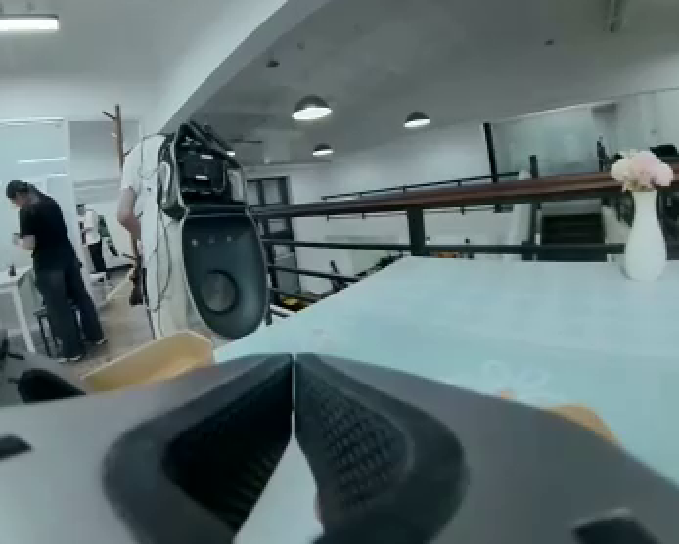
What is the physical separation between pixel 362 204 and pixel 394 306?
73.0 cm

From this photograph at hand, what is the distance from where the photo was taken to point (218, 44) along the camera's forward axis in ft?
5.432

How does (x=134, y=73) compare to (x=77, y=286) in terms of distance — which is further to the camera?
(x=134, y=73)

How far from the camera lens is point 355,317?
26.69 inches

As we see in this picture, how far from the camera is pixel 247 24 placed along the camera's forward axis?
1.393 metres

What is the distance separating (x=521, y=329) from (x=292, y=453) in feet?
1.425

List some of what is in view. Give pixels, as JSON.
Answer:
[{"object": "white vase", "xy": [646, 235]}]

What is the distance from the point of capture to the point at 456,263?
975 millimetres

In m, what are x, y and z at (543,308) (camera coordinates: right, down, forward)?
(0.417, 0.087, 0.573)

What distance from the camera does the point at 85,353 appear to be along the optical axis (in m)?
1.987

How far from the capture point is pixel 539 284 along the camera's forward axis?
68.5 centimetres

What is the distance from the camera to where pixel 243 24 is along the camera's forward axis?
4.662 ft

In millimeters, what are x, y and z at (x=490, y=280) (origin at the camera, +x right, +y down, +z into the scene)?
(401, 33, 775)

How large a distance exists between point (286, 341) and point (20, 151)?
3788 millimetres

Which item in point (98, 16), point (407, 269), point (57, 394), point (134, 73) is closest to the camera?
point (57, 394)

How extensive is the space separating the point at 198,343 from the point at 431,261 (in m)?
0.840

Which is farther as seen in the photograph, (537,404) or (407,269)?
(407,269)

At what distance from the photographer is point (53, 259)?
1.808 m
